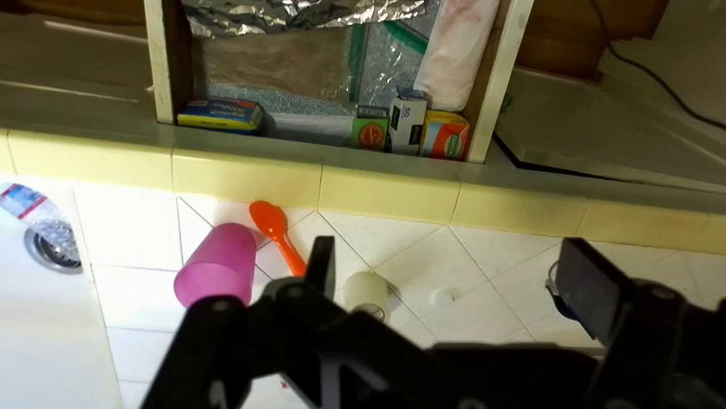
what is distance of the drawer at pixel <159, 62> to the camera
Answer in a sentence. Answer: The drawer at pixel <159, 62> appears at a camera distance of 49 centimeters.
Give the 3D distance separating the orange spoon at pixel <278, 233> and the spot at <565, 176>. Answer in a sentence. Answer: The actual distance between the orange spoon at pixel <278, 233> and the spot at <565, 176> is close to 38 centimeters.
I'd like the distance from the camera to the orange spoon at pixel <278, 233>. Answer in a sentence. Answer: From the lens, the orange spoon at pixel <278, 233> is about 47 centimeters away.
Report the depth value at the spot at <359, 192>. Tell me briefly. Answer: The spot at <359, 192> sits 46 centimeters from the camera.
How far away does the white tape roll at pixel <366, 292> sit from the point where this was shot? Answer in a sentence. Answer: The white tape roll at pixel <366, 292> sits 49 centimeters from the camera.
